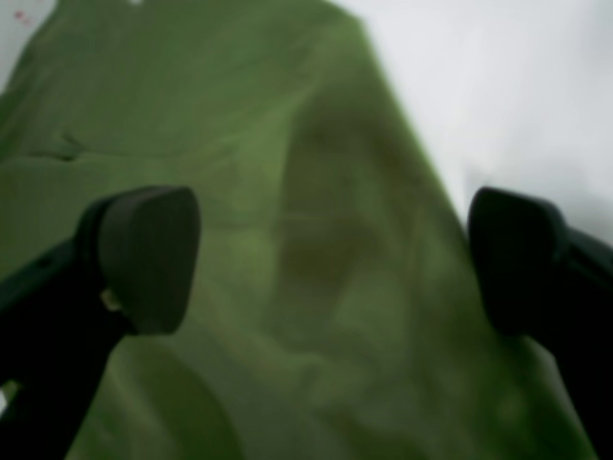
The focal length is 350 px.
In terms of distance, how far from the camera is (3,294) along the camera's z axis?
5.7 centimetres

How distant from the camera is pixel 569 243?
0.061 m

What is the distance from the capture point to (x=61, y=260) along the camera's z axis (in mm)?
64

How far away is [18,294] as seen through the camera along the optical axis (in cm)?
5.6
